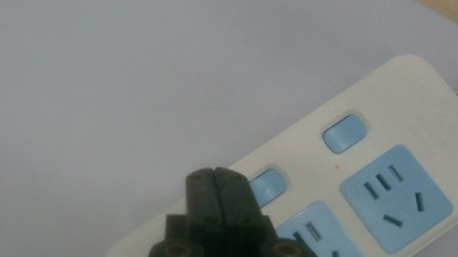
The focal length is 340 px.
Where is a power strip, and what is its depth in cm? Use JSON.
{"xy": [387, 164], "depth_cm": 13.9}
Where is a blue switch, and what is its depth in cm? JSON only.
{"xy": [347, 132], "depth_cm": 14.2}
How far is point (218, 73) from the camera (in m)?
0.180
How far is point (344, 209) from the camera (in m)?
0.136
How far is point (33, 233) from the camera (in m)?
0.169
